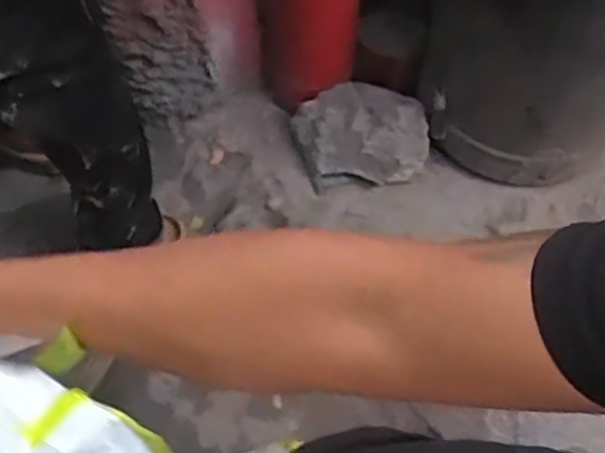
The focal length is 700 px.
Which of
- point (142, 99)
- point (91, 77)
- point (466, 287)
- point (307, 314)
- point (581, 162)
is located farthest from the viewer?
point (142, 99)

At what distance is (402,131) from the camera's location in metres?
0.94

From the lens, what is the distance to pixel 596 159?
3.039 ft

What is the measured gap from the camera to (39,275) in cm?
37.6

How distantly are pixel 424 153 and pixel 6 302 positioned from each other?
653 millimetres

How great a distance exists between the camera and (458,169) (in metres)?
0.97

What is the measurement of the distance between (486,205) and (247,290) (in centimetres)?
66.3

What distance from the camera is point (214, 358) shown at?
380mm

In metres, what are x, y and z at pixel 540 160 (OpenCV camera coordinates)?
(0.313, -0.087, 0.917)

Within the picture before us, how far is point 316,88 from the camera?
1.02m

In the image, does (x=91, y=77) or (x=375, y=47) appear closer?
(x=91, y=77)

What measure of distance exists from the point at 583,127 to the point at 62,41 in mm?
614

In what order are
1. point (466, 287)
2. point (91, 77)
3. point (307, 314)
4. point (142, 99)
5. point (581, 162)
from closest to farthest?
point (466, 287) → point (307, 314) → point (91, 77) → point (581, 162) → point (142, 99)

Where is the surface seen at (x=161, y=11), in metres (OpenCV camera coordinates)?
(-0.181, -0.276, 0.900)

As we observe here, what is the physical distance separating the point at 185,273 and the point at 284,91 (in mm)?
710

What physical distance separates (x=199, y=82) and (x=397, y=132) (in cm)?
29.6

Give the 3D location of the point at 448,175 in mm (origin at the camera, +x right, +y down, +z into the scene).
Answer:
(204, -72, 978)

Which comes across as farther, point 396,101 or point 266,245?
point 396,101

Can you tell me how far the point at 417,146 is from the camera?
930mm

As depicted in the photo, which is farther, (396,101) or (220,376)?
(396,101)

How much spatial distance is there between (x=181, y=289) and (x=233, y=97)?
2.311 ft

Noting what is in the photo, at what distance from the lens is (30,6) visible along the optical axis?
1.944 ft

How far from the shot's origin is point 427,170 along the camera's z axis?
37.49 inches
